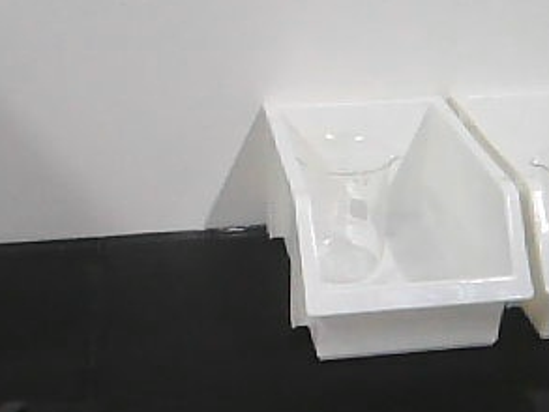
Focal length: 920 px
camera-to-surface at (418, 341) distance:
63.1 cm
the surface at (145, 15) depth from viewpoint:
71.8 cm
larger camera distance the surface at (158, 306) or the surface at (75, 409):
The surface at (158, 306)
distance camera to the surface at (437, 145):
73.8 cm
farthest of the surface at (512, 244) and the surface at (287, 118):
The surface at (287, 118)
